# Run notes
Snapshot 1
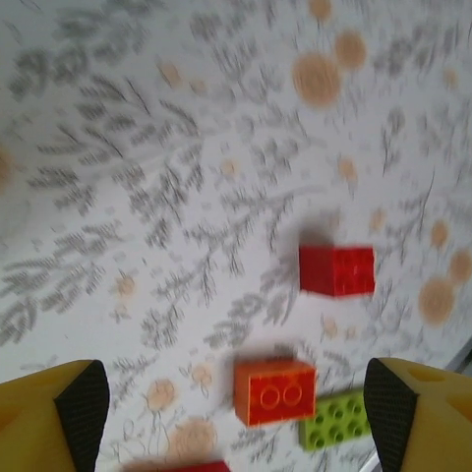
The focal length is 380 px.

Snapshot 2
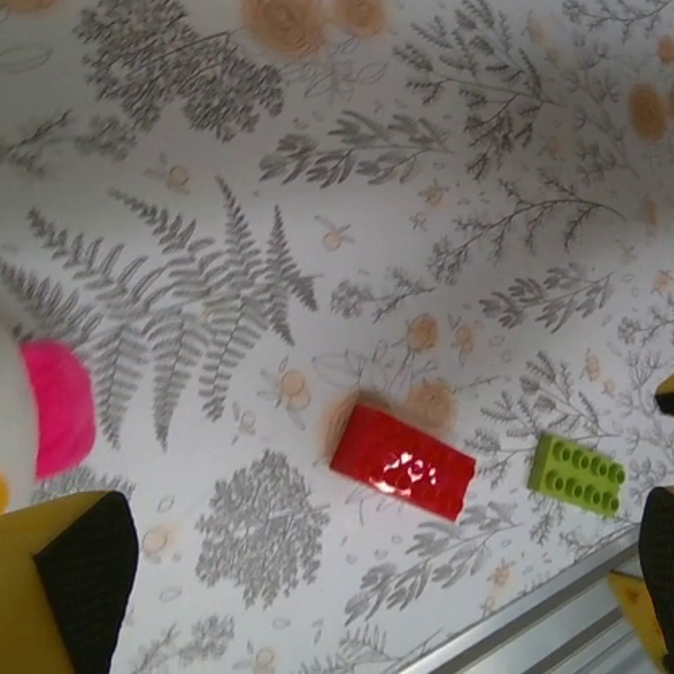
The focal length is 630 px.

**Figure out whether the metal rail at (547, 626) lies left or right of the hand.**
right

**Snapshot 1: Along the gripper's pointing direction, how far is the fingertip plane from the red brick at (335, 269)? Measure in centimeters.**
13.1 centimetres

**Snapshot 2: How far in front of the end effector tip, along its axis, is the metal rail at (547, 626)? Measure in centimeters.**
16.0 centimetres

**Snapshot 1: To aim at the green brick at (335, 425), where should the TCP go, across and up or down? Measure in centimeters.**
right by 7.2 centimetres, down by 16.2 centimetres

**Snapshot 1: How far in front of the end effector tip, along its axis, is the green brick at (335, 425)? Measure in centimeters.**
11.2 centimetres

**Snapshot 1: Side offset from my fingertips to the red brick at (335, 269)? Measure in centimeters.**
right by 6.3 centimetres

